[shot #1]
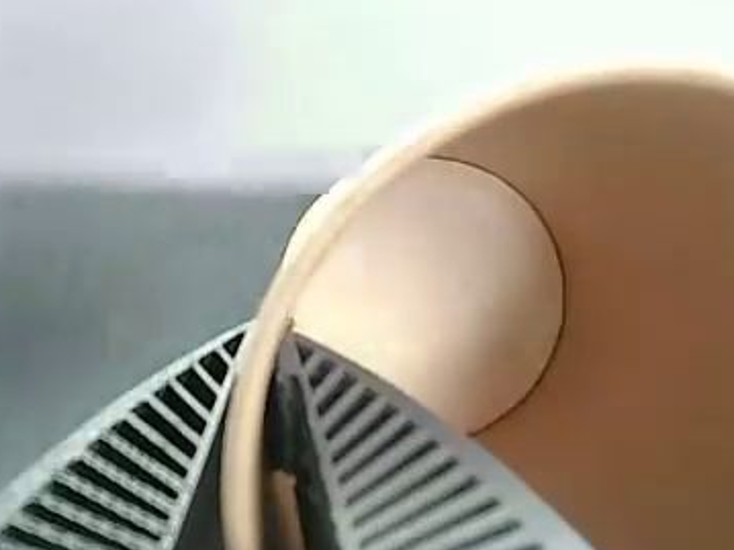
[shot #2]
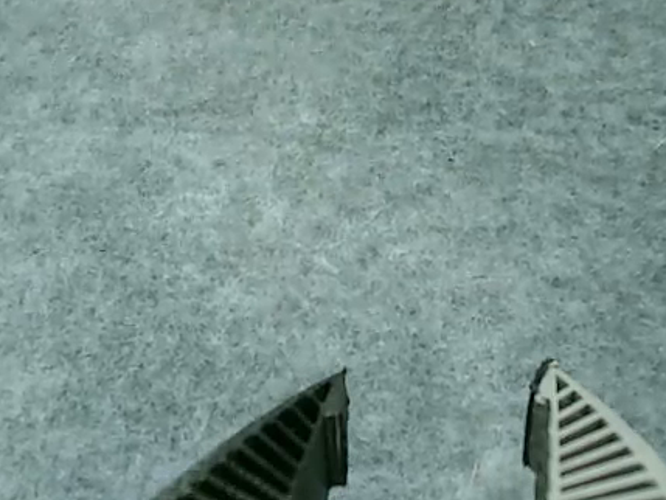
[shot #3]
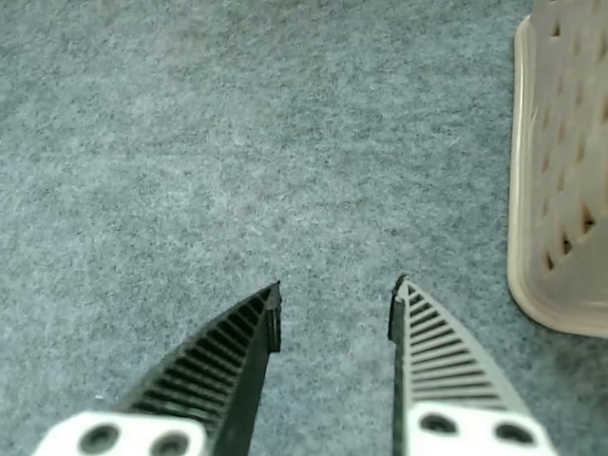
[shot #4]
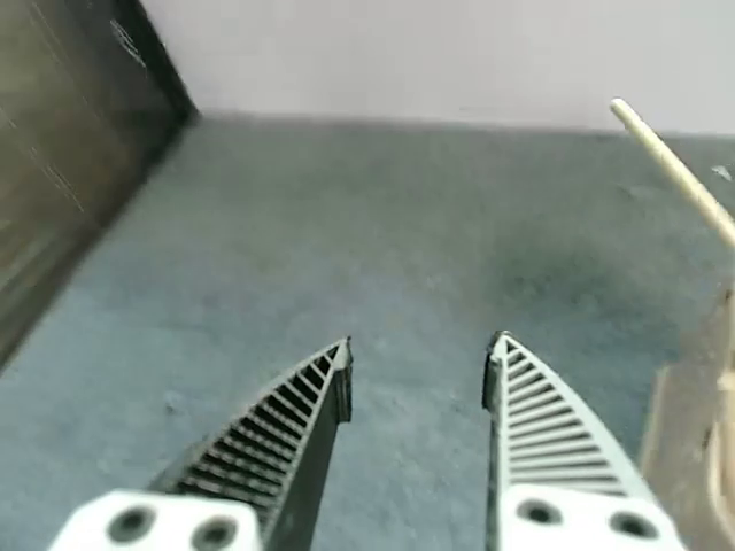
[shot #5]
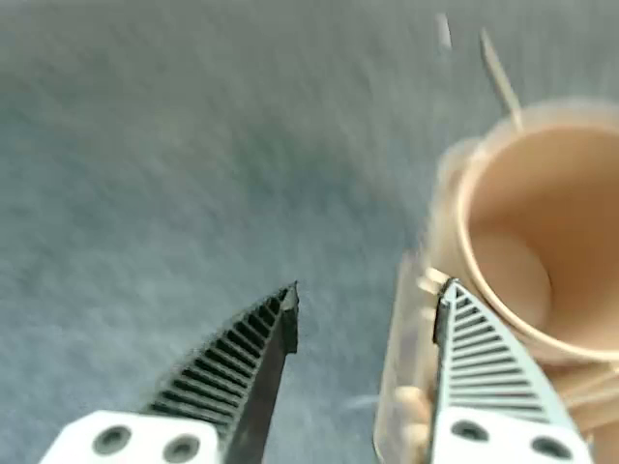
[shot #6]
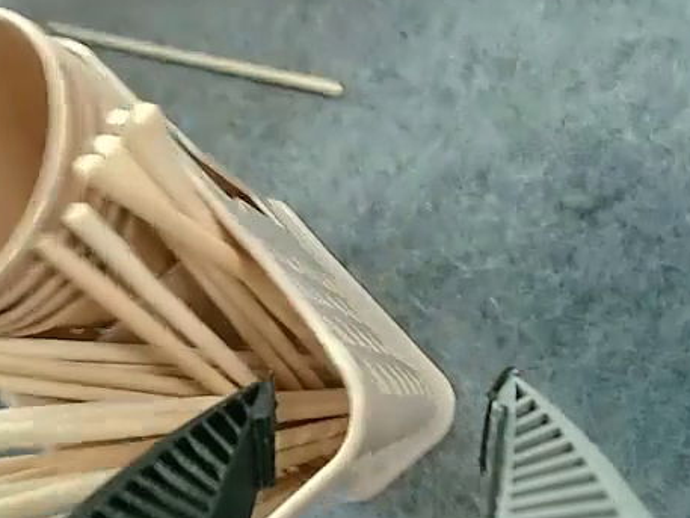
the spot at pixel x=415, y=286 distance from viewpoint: 12.1 in.
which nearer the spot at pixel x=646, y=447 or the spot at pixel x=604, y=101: The spot at pixel x=646, y=447.
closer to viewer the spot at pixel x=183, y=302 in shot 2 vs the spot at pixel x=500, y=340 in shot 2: The spot at pixel x=500, y=340 in shot 2.
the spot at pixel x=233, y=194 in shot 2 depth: 7.9 in.
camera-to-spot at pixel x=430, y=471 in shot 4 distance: 12.9 in.
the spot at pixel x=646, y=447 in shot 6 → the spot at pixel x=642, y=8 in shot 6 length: 7.4 in.
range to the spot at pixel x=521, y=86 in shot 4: 18.5 in.
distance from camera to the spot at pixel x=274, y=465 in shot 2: 4.1 in.
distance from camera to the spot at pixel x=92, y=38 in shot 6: 15.9 in.
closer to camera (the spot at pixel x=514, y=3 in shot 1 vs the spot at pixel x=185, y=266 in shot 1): The spot at pixel x=514, y=3 in shot 1.
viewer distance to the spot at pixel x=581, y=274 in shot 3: 4.6 in.
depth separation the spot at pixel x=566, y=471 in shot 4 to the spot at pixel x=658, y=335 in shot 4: 10.5 in.
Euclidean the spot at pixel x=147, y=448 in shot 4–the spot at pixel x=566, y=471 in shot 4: 14.0 in.
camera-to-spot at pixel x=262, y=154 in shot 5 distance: 13.9 in.
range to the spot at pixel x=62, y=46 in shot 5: 14.8 in.
